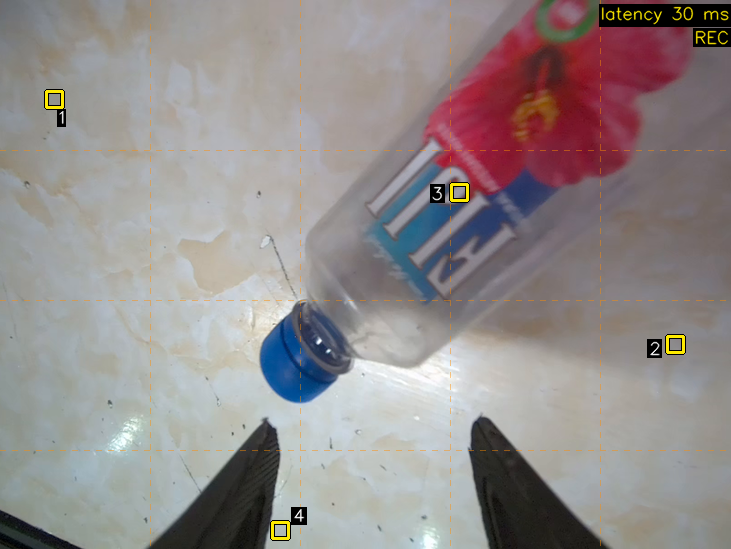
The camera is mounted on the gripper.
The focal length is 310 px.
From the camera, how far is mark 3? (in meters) 0.077 metres
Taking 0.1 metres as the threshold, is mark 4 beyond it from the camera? yes
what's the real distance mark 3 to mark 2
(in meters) 0.121 metres
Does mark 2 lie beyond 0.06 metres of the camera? yes
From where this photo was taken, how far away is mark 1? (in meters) 0.159 metres
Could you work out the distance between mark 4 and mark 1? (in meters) 0.251 metres
